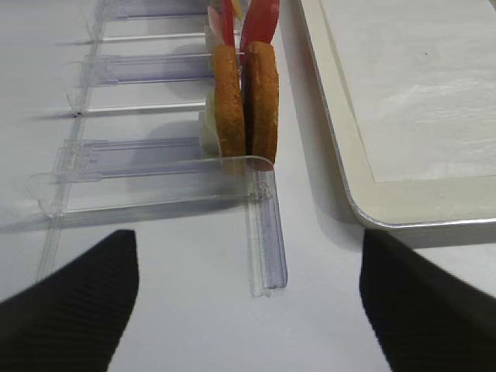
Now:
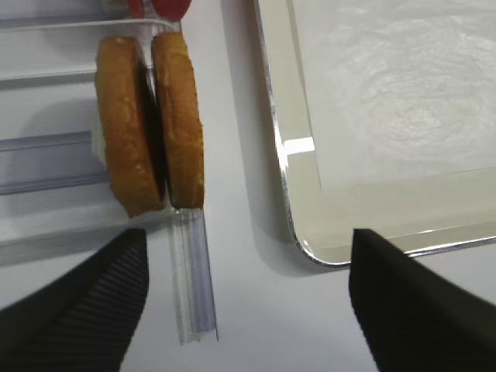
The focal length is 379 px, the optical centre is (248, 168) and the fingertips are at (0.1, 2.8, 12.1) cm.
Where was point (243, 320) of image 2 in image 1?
[310, 282]
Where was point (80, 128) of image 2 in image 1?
[187, 135]
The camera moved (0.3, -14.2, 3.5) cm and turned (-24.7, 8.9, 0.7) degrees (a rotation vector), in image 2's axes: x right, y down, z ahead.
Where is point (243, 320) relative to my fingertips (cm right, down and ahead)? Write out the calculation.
In image 1: (310, 282)
Lens distortion: small
With the camera's turn undone = (310, 282) rotated by (24.7, -8.9, -0.7) degrees = (249, 114)
Disparity in y = 114 - 320 = -206 px
Pixels from centre = 114 - 168 = -54 px
Depth = (focal length × move down - pixels from centre × move ahead) / disparity = (379 × (-14.2) - (-54) × 3.5) / (-206) = (-5381.8 - (-189)) / (-206) = -5192.8 / (-206) = 25.2 cm
Right of the camera = (x - centre x) × depth / focal length = (243 - 248) × 25.2 / 379 = -0.3 cm
Down from the camera = (y - centre y) × depth / focal length = (320 - 168) × 25.2 / 379 = 10.1 cm
Offset = (right, down, depth) - fingertips = (-0.3, 10.1, 25.2) - (0.1, 2.8, 12.1) = (-0.4, 7.3, 13.1) cm
If I closed now, would that point be between the fingertips? no
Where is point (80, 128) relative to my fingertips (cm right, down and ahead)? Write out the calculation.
In image 1: (187, 135)
Lens distortion: small
With the camera's turn undone = (187, 135) rotated by (24.7, -8.9, -0.7) degrees = (108, -53)
Disparity in y = -53 - 128 = -181 px
Pixels from centre = -53 - 168 = -221 px
Depth = (focal length × move down - pixels from centre × move ahead) / disparity = (379 × (-14.2) - (-221) × 3.5) / (-181) = (-5381.8 - (-773.5)) / (-181) = -4608.3 / (-181) = 25.5 cm
Right of the camera = (x - centre x) × depth / focal length = (80 - 248) × 25.5 / 379 = -11.3 cm
Down from the camera = (y - centre y) × depth / focal length = (128 - 168) × 25.5 / 379 = -2.7 cm
Offset = (right, down, depth) - fingertips = (-11.3, -2.7, 25.5) - (0.1, 2.8, 12.1) = (-11.4, -5.5, 13.4) cm
If I closed now, would that point be between the fingertips? no
